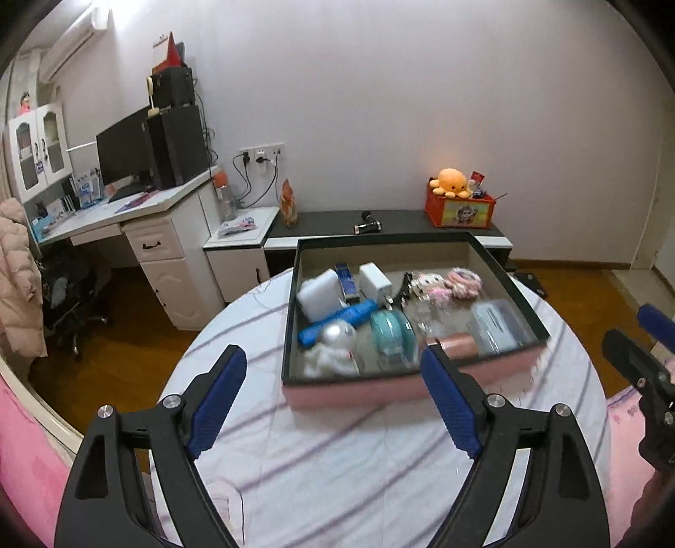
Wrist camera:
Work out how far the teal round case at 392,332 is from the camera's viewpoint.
24.3 centimeters

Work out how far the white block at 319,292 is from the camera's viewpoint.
30.3 centimeters

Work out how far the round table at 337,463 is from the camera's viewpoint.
18.4 centimeters

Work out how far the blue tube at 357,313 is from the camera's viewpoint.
30.8 centimeters

